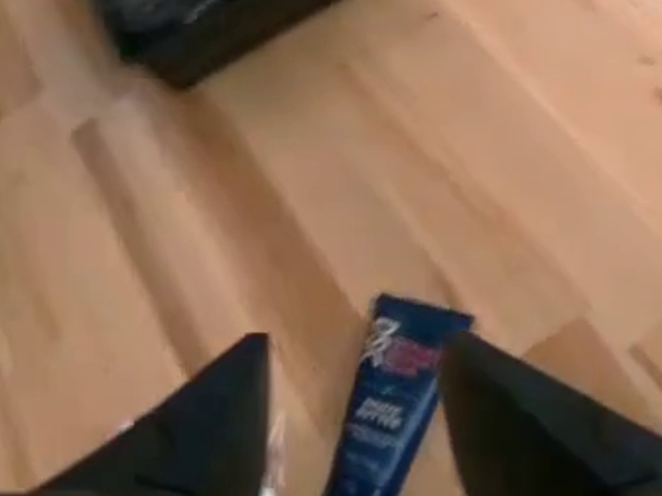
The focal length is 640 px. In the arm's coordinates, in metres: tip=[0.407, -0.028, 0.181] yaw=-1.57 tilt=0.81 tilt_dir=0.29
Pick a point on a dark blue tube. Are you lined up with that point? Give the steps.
Dark blue tube: pixel (389, 416)
Spot straight below the gripper: (454, 453)
Error right in the image ≈ -0.024 m
Error up in the image ≈ 0.013 m
Image right, in the arm's axes = (cos(yaw), sin(yaw)) = (cos(-1.57), sin(-1.57)) = (0.001, -1.000)
Image up, in the arm's axes = (-sin(yaw), cos(yaw)) = (1.000, 0.001)
Move = error right * image right + error up * image up = -0.024 * (0.001, -1.000) + 0.013 * (1.000, 0.001) = (0.013, 0.024) m
Goal = tip + move = (0.407, -0.028) + (0.013, 0.024) = (0.420, -0.004) m
Length of the move = sqrt(0.013^2 + 0.024^2) = 0.027 m
Lined up (within 0.02 m)? 0.027 >= 0.02, so no
